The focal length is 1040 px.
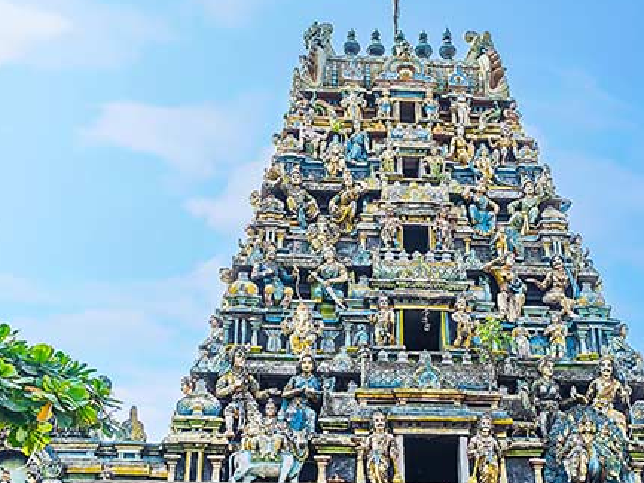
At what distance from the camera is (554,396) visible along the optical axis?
18.5m

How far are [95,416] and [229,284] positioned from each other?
10.1 m

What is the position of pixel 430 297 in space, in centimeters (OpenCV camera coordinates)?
(211, 109, 2019)

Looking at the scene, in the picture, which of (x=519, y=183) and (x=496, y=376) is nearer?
(x=496, y=376)

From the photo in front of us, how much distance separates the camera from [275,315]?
2018 cm

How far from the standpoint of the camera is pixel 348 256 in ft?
73.1

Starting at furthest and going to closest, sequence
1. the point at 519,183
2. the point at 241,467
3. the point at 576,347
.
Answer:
the point at 519,183, the point at 576,347, the point at 241,467

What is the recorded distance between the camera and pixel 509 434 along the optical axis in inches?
697

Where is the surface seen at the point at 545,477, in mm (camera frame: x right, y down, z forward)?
(3708, 3937, 17004)

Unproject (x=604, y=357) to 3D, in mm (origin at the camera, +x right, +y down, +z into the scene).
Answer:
(5204, 2130, 18830)

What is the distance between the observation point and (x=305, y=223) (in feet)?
75.3

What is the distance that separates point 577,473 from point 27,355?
9400mm

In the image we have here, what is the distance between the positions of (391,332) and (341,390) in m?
1.56

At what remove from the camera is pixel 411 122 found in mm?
26470

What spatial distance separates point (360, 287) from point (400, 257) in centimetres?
110

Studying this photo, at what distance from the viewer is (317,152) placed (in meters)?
25.0

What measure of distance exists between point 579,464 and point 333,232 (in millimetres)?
8177

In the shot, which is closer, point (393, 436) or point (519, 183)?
point (393, 436)

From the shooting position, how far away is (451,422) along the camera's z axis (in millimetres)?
17380

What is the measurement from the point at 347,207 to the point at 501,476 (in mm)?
8191

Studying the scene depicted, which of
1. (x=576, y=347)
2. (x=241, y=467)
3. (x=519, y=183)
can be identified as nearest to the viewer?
(x=241, y=467)

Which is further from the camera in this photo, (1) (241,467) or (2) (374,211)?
(2) (374,211)

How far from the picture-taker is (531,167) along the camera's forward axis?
24.3 metres
